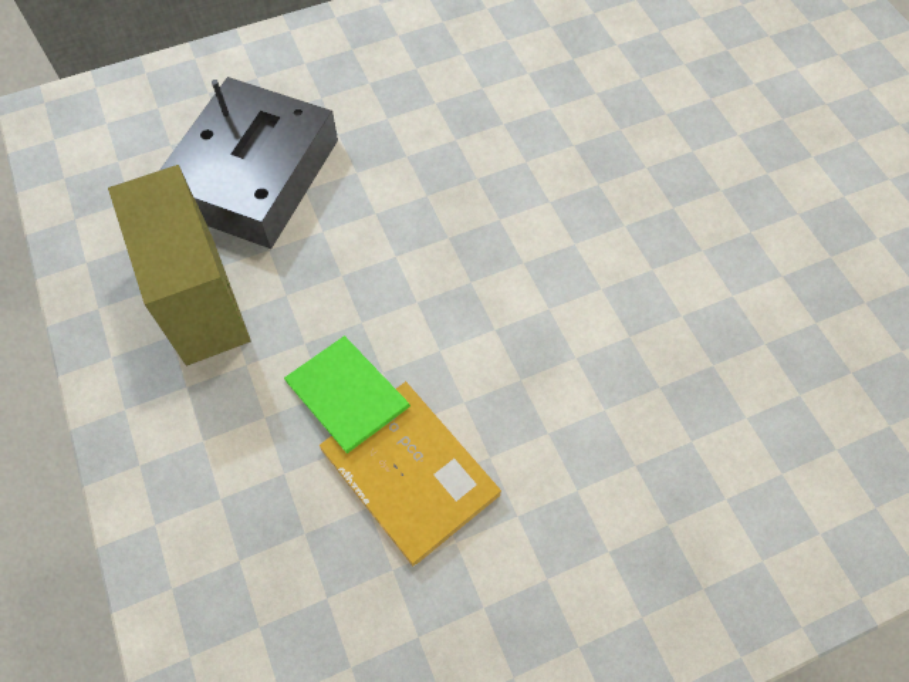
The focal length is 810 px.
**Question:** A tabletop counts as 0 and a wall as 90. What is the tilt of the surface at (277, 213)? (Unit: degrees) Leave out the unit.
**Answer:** 89

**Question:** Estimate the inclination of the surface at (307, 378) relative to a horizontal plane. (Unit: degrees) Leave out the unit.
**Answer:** 11

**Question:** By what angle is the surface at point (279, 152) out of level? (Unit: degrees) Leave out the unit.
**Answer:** 0

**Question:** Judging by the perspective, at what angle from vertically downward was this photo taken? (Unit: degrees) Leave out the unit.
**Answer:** 27

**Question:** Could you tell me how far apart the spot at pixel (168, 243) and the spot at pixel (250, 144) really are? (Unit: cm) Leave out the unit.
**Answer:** 14

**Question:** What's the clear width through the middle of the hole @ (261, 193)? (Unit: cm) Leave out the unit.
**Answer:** 1

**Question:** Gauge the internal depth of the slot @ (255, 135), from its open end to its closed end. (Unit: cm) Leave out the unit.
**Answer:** 1

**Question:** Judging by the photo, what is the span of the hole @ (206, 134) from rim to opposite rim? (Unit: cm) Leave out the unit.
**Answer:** 1

